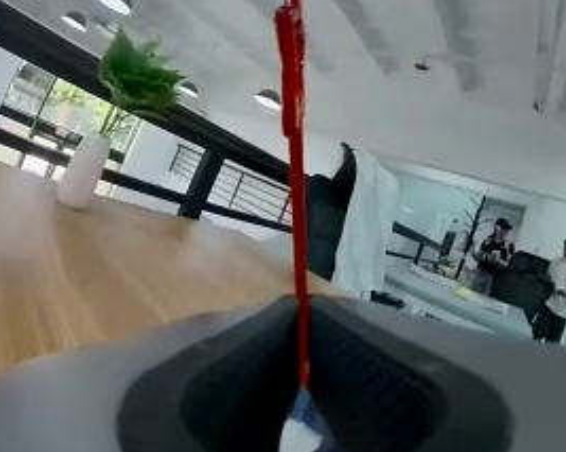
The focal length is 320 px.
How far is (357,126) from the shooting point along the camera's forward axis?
5720 millimetres

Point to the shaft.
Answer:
(295, 189)

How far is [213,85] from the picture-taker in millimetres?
8064

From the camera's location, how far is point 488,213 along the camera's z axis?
473.9cm

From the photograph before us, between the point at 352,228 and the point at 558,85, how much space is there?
4.183 m

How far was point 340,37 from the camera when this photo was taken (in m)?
4.689

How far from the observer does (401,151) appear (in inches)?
204.85

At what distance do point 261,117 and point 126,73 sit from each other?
7.175 metres

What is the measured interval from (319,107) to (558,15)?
466.8cm

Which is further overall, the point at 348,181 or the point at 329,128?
the point at 329,128

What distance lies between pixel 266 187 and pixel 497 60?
4.938 meters

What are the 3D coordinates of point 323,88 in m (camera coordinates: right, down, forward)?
(0.842, -2.832, 6.164)

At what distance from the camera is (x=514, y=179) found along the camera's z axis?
13.563 ft

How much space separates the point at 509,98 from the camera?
412.3cm

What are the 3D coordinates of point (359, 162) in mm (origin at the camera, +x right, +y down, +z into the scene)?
(267, -216, 1084)

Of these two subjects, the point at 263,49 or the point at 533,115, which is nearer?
the point at 533,115

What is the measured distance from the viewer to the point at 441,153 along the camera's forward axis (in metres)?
4.798

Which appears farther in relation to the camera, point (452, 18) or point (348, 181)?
point (452, 18)
